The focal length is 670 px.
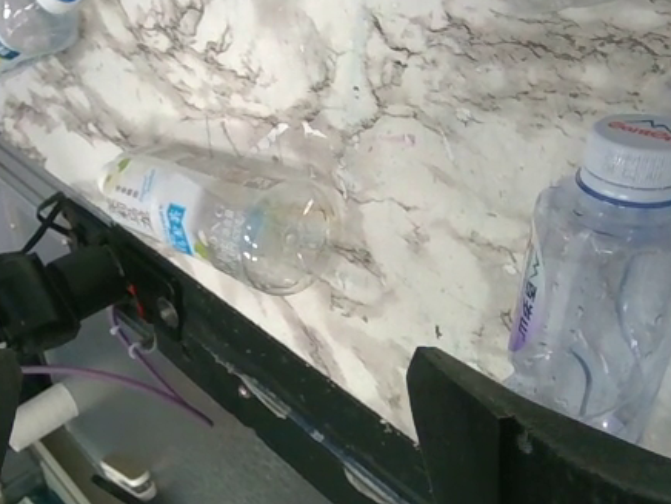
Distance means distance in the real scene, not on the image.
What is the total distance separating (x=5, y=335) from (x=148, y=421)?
295 mm

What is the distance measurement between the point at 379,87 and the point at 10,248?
2.291 feet

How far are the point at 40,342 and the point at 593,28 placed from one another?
1.496 feet

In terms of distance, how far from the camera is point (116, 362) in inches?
30.14

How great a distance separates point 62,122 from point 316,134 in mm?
337

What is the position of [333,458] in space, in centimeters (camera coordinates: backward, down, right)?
(-49.6, 15.4, -0.3)

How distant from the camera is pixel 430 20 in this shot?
296 mm

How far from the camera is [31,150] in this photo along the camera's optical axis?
0.680m

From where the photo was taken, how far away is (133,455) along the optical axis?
34.47 inches

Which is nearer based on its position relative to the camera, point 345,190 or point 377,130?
point 377,130

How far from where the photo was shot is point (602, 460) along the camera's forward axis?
0.289ft

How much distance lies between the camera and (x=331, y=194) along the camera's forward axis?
1.263 ft

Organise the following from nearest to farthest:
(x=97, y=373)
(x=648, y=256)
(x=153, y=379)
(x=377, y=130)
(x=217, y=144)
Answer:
(x=648, y=256) < (x=377, y=130) < (x=217, y=144) < (x=153, y=379) < (x=97, y=373)

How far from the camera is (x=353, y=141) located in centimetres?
35.6

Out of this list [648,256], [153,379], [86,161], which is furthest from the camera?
[153,379]

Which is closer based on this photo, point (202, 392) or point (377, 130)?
point (377, 130)

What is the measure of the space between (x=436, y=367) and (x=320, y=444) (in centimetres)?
38.9

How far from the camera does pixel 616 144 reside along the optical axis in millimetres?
222

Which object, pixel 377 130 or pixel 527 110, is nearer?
pixel 527 110

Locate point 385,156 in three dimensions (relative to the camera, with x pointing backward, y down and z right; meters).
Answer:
(-0.345, -0.048, 0.023)

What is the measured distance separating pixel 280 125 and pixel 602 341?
20.4 centimetres

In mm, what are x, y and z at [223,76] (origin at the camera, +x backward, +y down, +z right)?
(-408, -108, -70)

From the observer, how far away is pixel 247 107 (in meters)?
0.404
